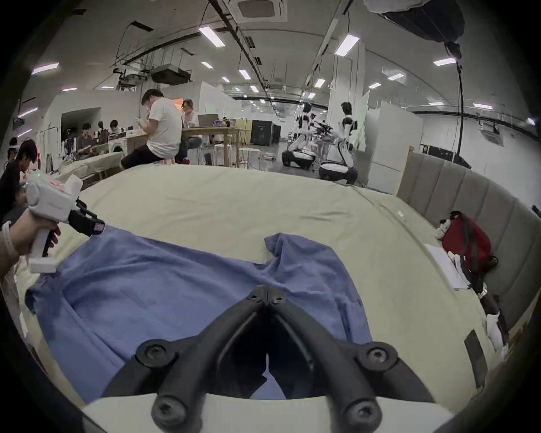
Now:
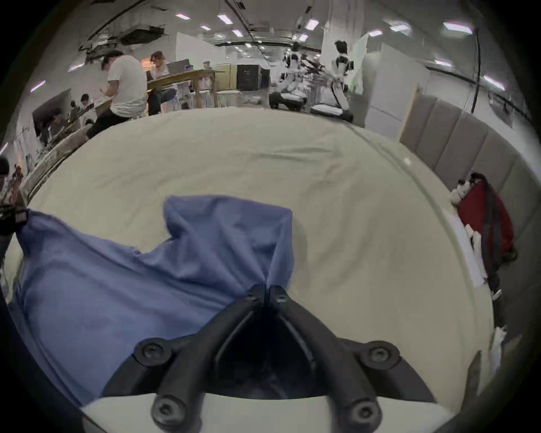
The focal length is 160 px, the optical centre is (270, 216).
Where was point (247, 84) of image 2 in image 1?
[261, 139]
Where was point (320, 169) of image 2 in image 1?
[341, 227]
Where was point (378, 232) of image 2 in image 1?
[377, 260]
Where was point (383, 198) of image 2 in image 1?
[380, 242]
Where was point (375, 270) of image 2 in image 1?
[377, 277]
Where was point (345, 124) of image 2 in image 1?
[353, 187]
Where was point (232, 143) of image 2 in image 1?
[283, 206]
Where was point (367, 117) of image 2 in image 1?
[370, 172]
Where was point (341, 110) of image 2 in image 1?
[346, 168]
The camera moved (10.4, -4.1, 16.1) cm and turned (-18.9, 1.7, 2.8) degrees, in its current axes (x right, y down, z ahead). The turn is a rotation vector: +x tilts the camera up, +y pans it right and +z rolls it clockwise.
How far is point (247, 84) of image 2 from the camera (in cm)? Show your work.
Same point in image 1: (261, 139)
Lens distortion: too large to triangulate
Estimated depth ~ 519.9 cm
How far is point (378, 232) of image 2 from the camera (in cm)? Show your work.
Same point in image 1: (377, 260)
Lens distortion: too large to triangulate
Estimated depth ~ 18.8 cm
